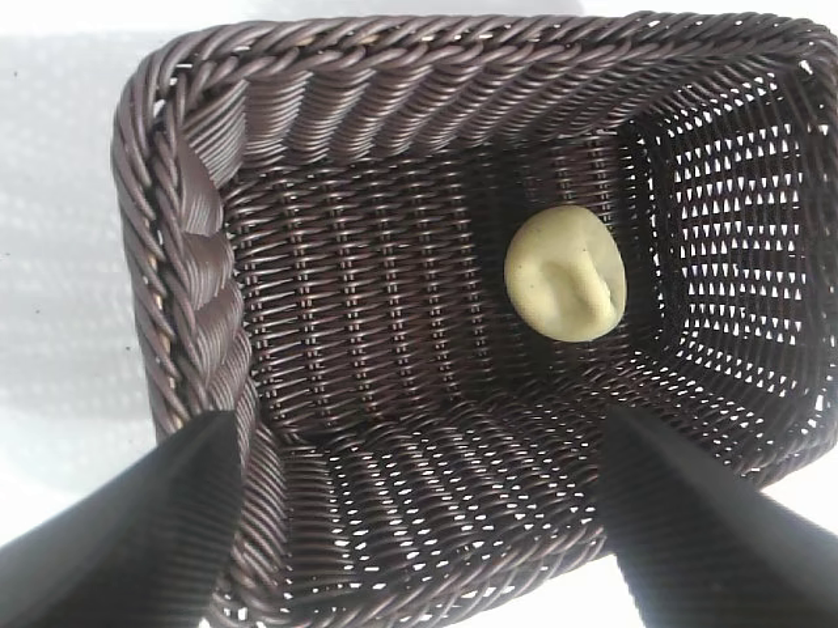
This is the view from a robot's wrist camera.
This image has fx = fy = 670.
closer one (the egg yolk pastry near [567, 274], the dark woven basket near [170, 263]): dark woven basket
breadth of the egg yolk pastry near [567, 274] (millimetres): 56
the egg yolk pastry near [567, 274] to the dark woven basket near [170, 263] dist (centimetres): 19
